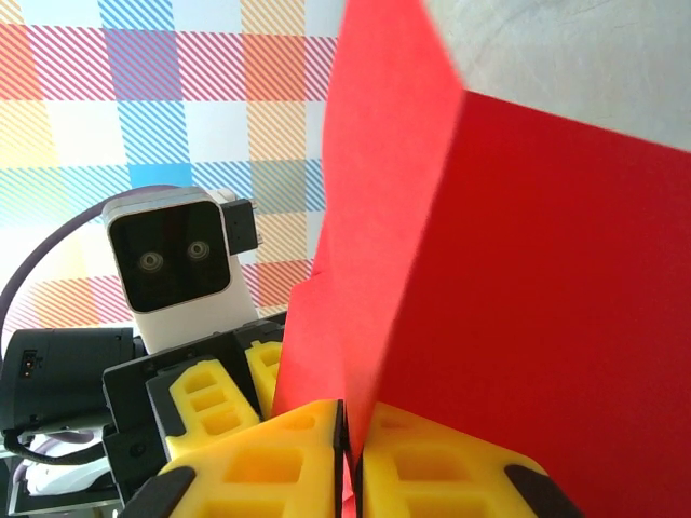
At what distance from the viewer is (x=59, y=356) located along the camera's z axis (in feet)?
0.72

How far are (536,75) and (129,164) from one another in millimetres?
542

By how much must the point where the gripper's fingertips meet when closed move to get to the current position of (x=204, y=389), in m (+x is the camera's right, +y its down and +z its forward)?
(-0.048, 0.009, 0.051)

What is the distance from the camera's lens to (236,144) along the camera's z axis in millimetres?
626

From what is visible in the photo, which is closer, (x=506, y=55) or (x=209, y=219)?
(x=209, y=219)

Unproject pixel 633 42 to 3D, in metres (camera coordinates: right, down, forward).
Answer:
(0.138, -0.103, 0.198)

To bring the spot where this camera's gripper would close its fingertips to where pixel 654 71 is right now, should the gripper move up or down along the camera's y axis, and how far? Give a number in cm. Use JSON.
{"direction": "up", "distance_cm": 12.0}

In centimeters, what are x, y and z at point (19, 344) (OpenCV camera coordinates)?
(-16.6, 4.4, 21.7)

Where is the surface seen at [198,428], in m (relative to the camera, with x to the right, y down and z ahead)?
(-0.043, 0.050, 0.126)

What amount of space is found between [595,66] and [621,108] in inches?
1.15

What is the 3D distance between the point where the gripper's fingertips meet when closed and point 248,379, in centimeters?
9.6

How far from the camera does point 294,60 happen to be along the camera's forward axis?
0.60 meters

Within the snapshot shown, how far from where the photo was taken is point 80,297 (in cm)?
62.2

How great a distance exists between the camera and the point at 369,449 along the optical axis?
6.7 cm

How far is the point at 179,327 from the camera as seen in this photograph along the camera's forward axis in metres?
0.18

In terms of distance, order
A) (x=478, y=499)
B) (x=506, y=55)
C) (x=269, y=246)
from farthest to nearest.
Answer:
(x=269, y=246) > (x=506, y=55) > (x=478, y=499)

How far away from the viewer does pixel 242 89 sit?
598 mm

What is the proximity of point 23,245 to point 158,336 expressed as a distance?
1.896 feet

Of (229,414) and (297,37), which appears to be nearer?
(229,414)

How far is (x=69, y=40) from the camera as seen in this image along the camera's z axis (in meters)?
0.53

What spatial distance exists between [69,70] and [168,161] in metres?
0.16

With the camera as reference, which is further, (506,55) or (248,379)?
(506,55)

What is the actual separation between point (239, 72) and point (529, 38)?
0.43 metres

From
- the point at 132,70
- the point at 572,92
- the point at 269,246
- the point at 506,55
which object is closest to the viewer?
the point at 572,92

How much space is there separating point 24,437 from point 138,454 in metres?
0.10

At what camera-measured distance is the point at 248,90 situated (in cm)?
60.1

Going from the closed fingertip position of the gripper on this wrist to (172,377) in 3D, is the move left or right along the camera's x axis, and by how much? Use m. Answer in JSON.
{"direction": "left", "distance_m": 0.062}
